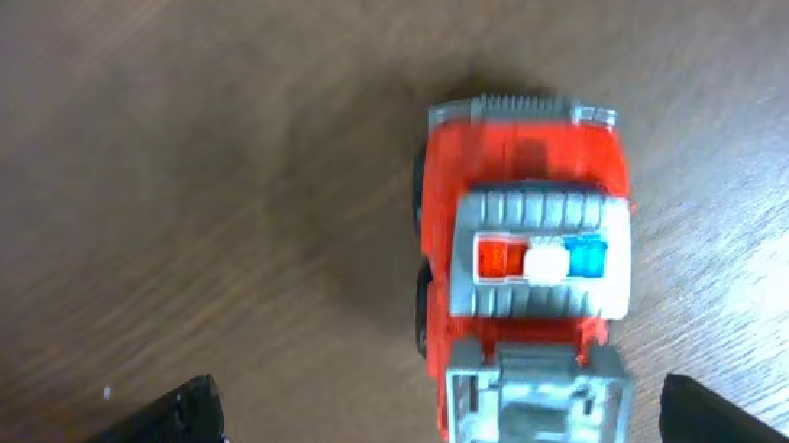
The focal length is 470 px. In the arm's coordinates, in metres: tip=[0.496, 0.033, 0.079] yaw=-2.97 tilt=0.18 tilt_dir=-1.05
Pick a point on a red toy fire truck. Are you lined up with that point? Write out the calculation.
Red toy fire truck: at (524, 259)
Where the gripper would land: (430, 381)
Gap right in the picture ~ 0.020 m
Gap up in the picture ~ 0.026 m
Picture right, in the arm's axes = (cos(yaw), sin(yaw)) = (cos(-2.97), sin(-2.97)) = (-0.985, -0.171)
Picture up, in the arm's axes = (-sin(yaw), cos(yaw)) = (0.171, -0.985)
Move = gap right * picture right + gap up * picture up = 0.020 * (-0.985, -0.171) + 0.026 * (0.171, -0.985) = (-0.015, -0.029) m
Target = tip + move = (0.496, 0.033) + (-0.015, -0.029) = (0.481, 0.004) m
Length of the move = sqrt((-0.015)**2 + (-0.029)**2) = 0.033 m
Lined up (within 0.02 m)? 0.033 >= 0.02, so no
